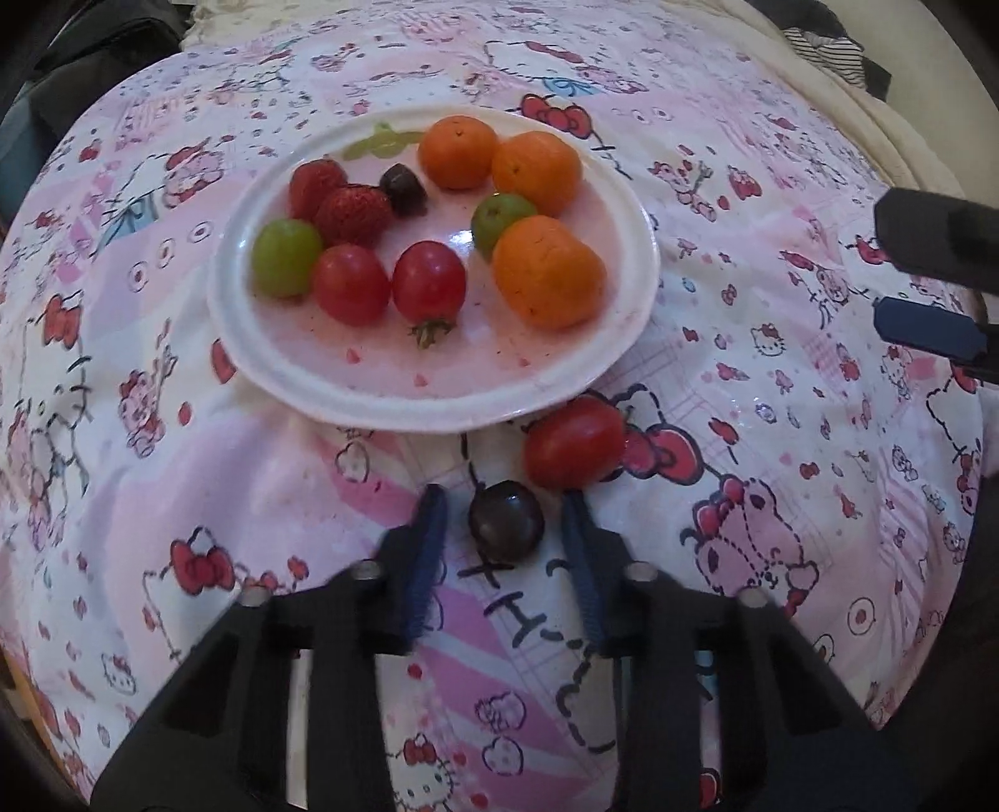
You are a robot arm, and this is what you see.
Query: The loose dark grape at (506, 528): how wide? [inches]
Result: around 1 inch
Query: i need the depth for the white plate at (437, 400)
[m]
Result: around 0.12 metres
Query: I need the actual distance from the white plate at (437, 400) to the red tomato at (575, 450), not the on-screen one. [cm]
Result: around 5 centimetres
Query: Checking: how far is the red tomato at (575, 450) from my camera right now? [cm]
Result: around 12 centimetres
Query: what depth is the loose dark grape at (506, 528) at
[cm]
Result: around 11 centimetres
